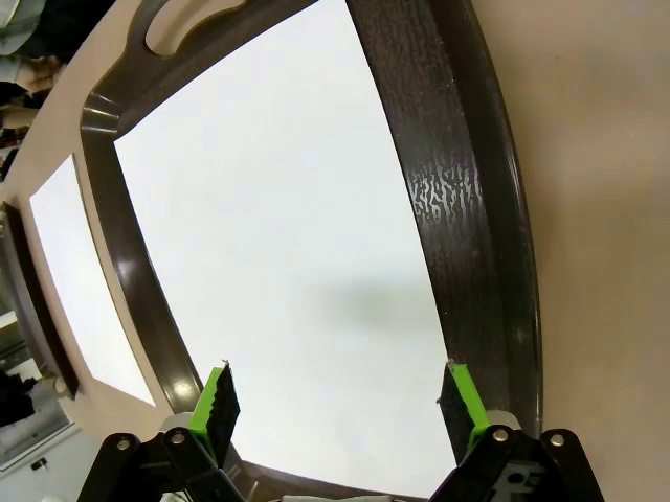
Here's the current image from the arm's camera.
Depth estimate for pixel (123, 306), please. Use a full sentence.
The depth at pixel (123, 306) is 13.3 inches.
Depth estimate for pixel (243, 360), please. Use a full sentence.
The depth at pixel (243, 360) is 9.9 inches.
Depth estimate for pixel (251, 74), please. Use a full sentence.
The depth at pixel (251, 74) is 6.9 inches.
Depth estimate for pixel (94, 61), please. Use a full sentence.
The depth at pixel (94, 61) is 10.0 inches.
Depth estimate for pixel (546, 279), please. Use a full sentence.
The depth at pixel (546, 279) is 5.6 inches.
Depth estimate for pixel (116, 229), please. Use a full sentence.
The depth at pixel (116, 229) is 10.3 inches.
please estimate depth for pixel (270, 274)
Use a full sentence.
The depth at pixel (270, 274) is 8.3 inches.
